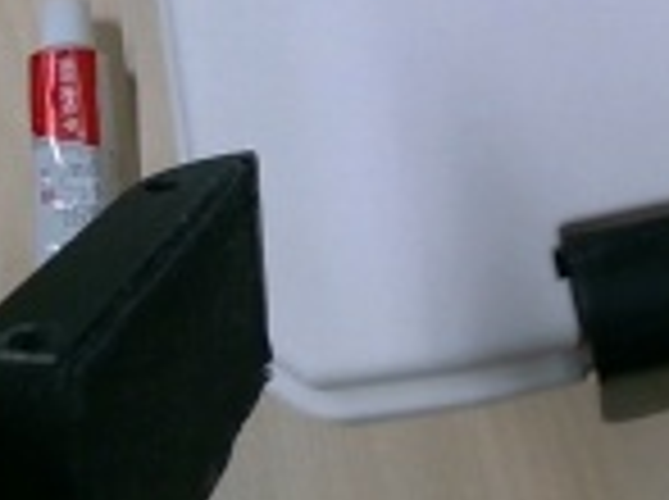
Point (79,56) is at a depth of 299 mm.
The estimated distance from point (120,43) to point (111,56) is 5 mm.
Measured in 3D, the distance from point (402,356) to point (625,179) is 41 mm.
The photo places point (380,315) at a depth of 146 mm.
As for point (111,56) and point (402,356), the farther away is point (111,56).
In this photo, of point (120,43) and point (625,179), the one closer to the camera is point (625,179).
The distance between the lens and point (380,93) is 149 mm.
